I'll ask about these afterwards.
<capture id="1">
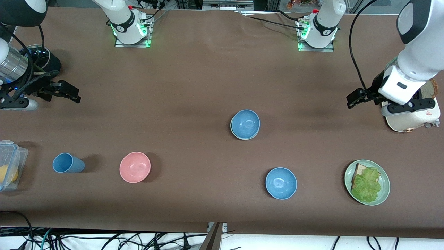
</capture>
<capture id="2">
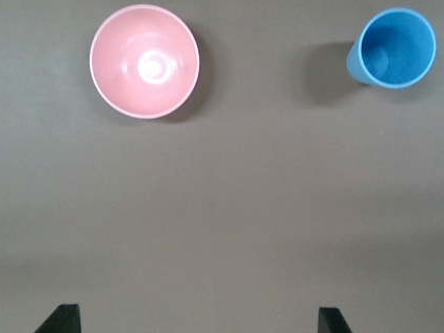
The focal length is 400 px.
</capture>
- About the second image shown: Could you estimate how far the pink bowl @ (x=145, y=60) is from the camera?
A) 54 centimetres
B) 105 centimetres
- A) 54 centimetres
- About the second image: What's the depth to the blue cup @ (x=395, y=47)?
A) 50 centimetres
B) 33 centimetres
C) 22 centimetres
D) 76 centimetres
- A) 50 centimetres
